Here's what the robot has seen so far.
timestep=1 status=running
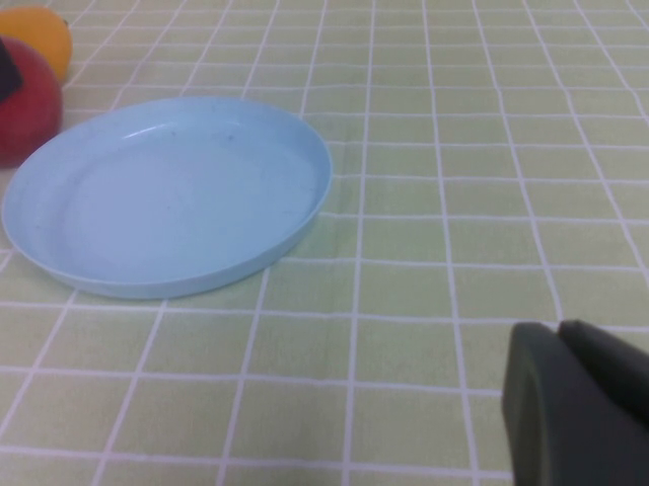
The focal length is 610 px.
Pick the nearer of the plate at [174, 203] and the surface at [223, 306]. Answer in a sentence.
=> It's the surface at [223, 306].
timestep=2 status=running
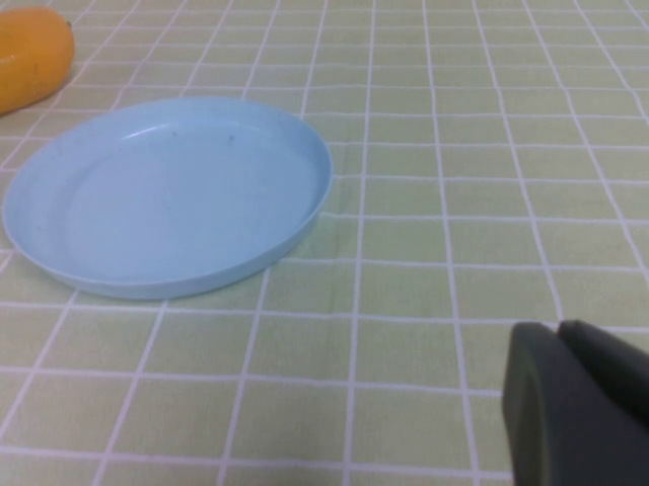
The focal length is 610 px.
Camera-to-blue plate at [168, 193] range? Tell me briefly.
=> 39.9 centimeters or so.
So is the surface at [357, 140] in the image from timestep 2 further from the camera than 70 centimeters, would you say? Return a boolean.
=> false
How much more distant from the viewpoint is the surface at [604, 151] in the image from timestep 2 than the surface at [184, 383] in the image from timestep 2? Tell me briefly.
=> 14.2 centimeters behind.
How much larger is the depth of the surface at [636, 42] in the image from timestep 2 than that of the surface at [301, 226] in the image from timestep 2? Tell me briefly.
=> Estimated 22.9 centimeters.
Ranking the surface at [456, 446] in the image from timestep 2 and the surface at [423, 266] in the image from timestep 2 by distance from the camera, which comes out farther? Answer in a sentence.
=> The surface at [423, 266] in the image from timestep 2 is farther.
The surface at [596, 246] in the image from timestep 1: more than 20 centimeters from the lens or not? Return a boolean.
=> true
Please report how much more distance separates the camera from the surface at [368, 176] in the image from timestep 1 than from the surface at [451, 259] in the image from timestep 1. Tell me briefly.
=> 6.8 centimeters, approximately.
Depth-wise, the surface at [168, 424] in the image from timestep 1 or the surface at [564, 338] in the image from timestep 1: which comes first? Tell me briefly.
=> The surface at [564, 338] in the image from timestep 1.
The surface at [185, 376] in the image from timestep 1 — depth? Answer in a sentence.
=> That's 28.8 centimeters.
